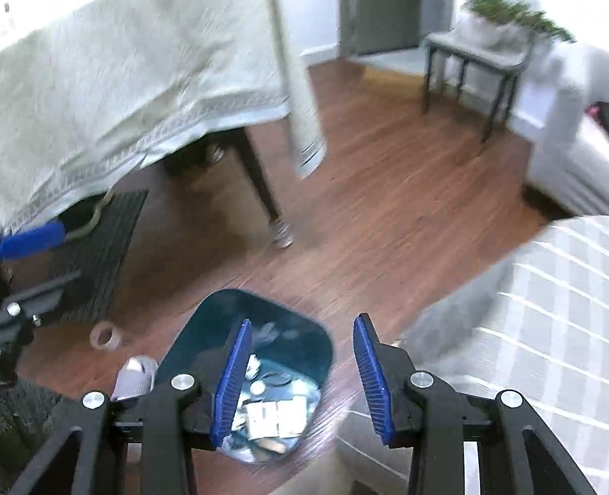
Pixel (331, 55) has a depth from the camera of 1979 millimeters.
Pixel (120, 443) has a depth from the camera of 61 millimeters.
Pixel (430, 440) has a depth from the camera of 56 millimeters.
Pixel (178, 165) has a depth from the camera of 1131 millimeters.
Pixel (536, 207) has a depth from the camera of 946 millimeters.
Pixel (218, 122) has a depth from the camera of 471 millimeters.
